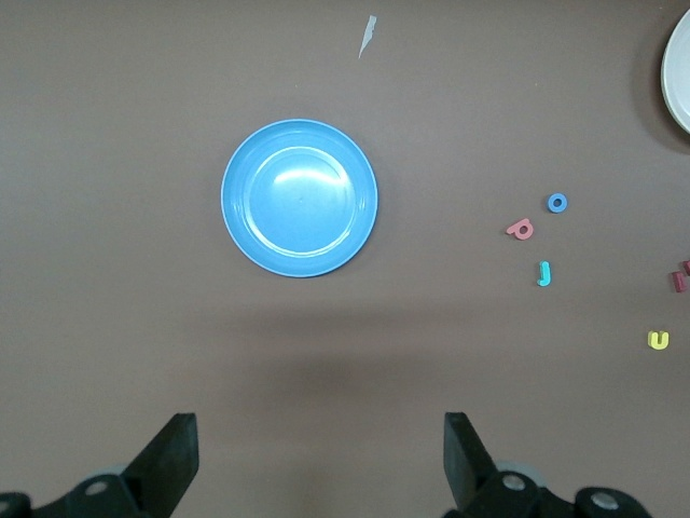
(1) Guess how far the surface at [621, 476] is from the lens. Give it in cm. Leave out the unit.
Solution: 59.1
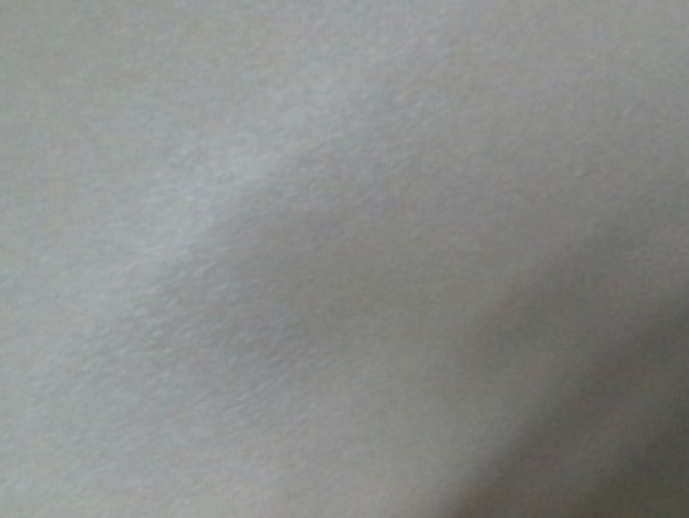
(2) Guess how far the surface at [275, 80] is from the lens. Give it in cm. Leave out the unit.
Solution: 15.7
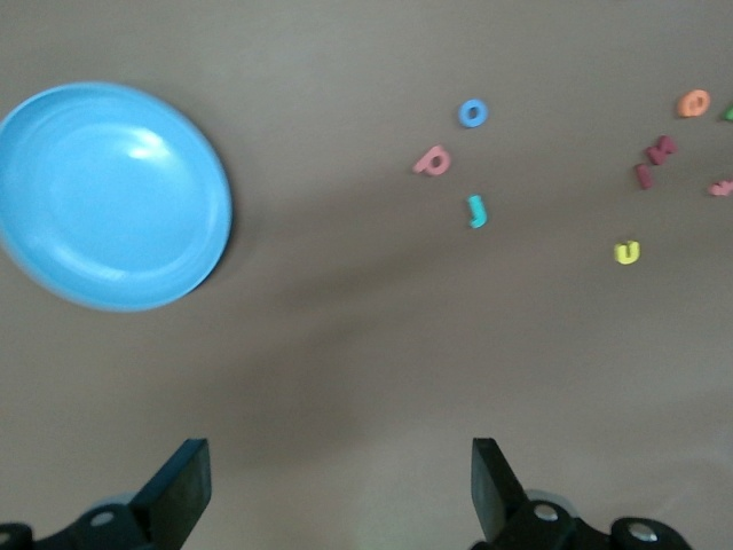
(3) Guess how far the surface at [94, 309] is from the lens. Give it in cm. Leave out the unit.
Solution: 44.2
